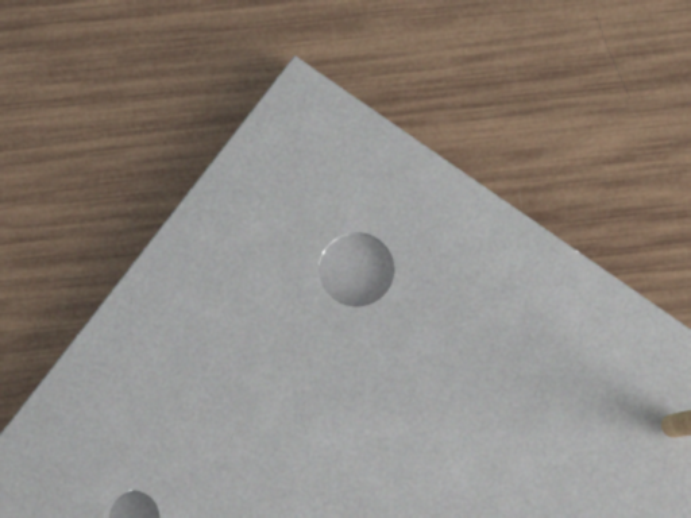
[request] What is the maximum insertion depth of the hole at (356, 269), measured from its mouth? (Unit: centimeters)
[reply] 0.4
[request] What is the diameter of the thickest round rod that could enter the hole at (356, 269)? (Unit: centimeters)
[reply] 2.0
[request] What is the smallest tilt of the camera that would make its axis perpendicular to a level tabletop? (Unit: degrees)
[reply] 11
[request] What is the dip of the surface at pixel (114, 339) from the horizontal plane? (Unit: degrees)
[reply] 0
